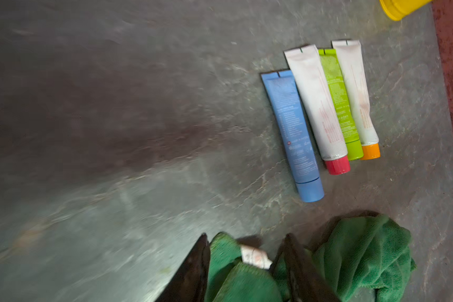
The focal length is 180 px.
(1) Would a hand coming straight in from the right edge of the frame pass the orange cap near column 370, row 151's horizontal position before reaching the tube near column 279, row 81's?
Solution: Yes.
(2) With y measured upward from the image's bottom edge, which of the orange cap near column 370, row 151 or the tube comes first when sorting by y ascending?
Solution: The orange cap.
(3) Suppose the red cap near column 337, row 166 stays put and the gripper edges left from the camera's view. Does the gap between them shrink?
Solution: No.
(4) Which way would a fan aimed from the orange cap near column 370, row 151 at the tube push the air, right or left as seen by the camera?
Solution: Left.
